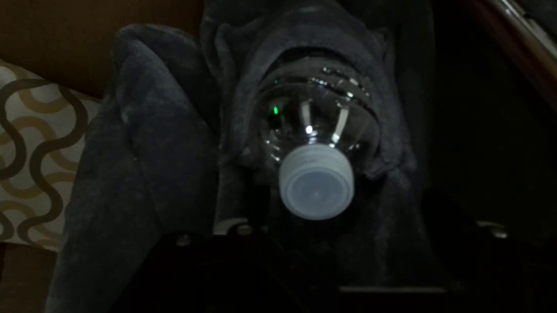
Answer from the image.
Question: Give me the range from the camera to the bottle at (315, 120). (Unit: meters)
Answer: 0.156 m

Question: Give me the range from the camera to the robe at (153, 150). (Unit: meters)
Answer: 0.194 m

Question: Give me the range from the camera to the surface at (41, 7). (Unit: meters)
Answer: 0.682 m

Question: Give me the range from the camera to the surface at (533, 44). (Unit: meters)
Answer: 0.191 m

